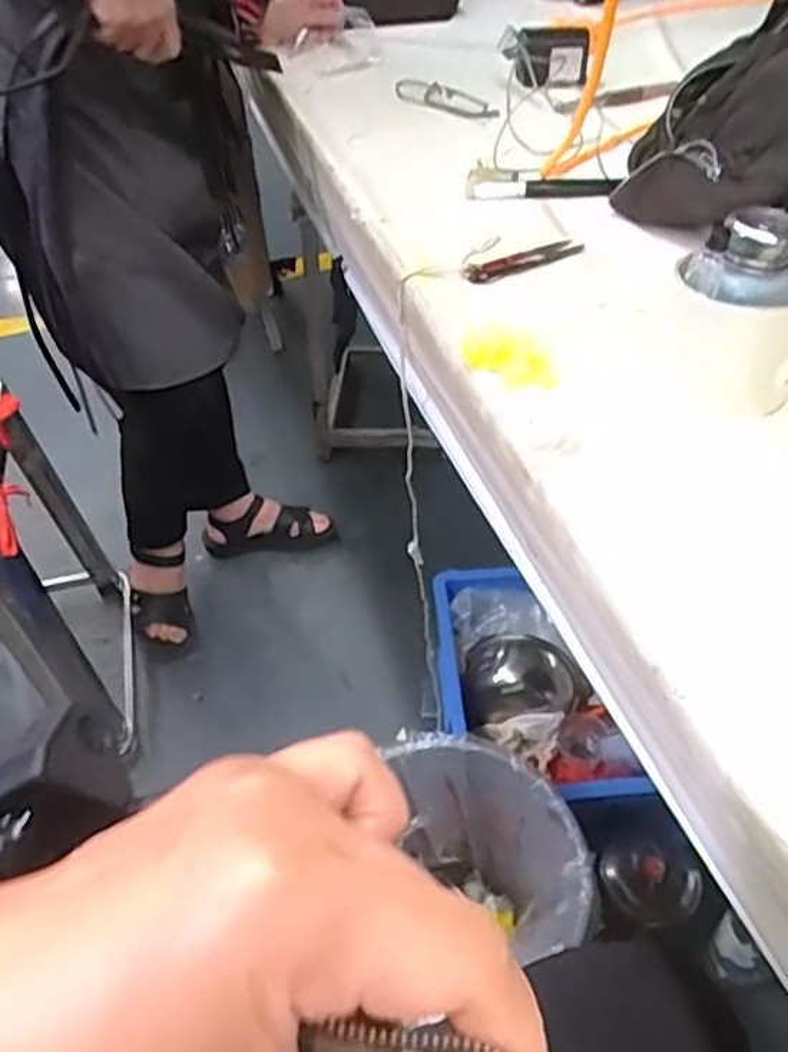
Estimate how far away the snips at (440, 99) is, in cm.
88.4
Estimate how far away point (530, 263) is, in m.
0.621
